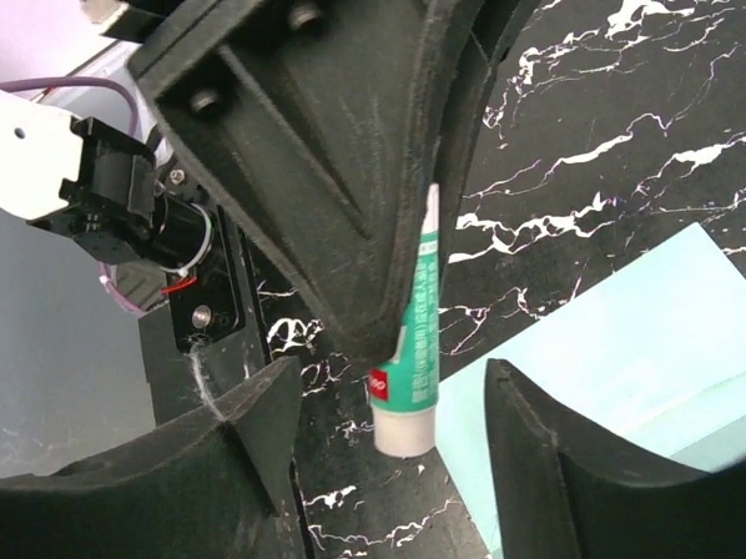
* **fingertip advance needed to reach the envelope:** 103 mm
* **fingertip-to-white cap at [403, 431] distance:** 17 mm
* **finger-to-glue stick gap:** 10 mm
* **the envelope offset left or right of the jaws:** 159 mm to the right
